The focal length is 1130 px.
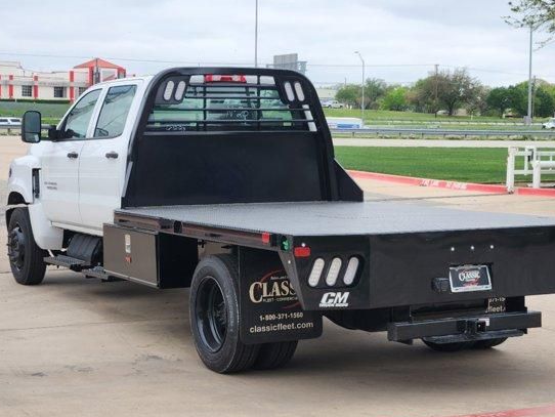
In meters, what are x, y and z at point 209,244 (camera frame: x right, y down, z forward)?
(-0.49, 0.26, 8.02)

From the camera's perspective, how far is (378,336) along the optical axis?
30.6 ft

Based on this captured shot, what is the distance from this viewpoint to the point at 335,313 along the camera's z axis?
7.57m

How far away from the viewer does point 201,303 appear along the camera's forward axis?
315 inches

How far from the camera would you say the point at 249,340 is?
7243 millimetres

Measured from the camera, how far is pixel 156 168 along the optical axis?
9.59 meters

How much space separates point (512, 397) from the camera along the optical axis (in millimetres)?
7122

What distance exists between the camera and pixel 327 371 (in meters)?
7.91

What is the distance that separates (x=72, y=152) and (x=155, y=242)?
2.66 metres

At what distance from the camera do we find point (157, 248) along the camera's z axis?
8397 mm

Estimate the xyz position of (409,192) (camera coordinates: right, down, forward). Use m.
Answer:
(2.83, -0.35, 24.18)

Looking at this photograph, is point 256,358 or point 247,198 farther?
point 247,198

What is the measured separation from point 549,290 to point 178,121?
3.83 meters

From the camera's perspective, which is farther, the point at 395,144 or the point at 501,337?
the point at 395,144

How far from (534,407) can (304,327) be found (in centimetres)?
155

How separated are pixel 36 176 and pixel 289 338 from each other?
5.03 metres

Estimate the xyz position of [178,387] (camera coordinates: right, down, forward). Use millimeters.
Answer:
(-646, 1172, 7367)

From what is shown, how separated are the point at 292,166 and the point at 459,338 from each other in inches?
131

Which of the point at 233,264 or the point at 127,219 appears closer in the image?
the point at 233,264

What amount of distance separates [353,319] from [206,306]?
1.11 metres

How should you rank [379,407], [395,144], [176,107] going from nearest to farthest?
[379,407], [176,107], [395,144]

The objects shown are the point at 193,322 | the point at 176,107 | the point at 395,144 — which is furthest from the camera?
the point at 395,144

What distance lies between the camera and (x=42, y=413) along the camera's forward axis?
21.9ft
